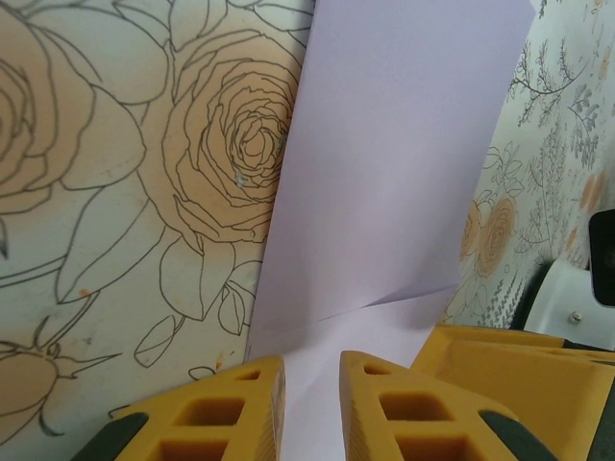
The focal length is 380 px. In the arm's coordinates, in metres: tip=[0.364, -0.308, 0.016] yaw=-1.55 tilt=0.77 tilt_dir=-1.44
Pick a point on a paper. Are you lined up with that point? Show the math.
Paper: at (405, 84)
Where the gripper would land if lowered vertically: (296, 360)
Gap right in the image ≈ 0.037 m
Gap up in the image ≈ 0.066 m
Image right, in the arm's axes = (cos(yaw), sin(yaw)) = (cos(-1.55), sin(-1.55)) = (0.021, -1.000)
Image up, in the arm's axes = (-sin(yaw), cos(yaw)) = (1.000, 0.021)
Move = gap right · image right + gap up · image up = 0.037 · (0.021, -1.000) + 0.066 · (1.000, 0.021) = (0.067, -0.036) m
Target = tip + move = (0.364, -0.308) + (0.067, -0.036) = (0.431, -0.344) m
Distance to move = √(0.067² + (-0.036)²) = 0.076 m
Lined up (within 0.02 m)? 0.076 ≥ 0.02, so no
